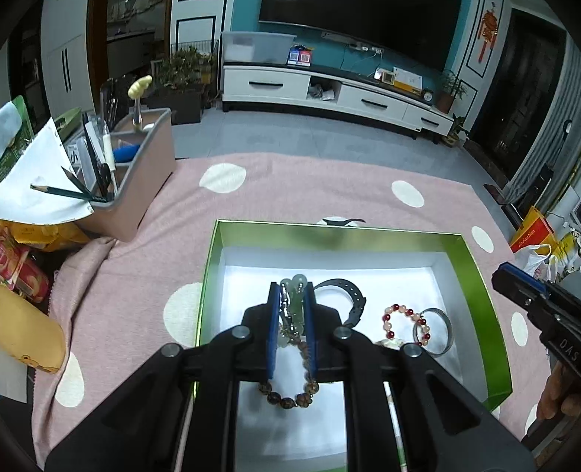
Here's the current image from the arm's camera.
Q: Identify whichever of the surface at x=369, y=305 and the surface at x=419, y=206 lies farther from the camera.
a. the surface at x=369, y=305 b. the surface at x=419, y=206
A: b.
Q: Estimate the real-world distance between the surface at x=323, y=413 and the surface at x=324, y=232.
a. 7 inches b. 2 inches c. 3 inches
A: a.
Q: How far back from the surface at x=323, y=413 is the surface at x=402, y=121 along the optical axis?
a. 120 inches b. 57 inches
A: b.
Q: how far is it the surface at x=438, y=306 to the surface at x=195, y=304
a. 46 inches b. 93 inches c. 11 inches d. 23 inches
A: c.
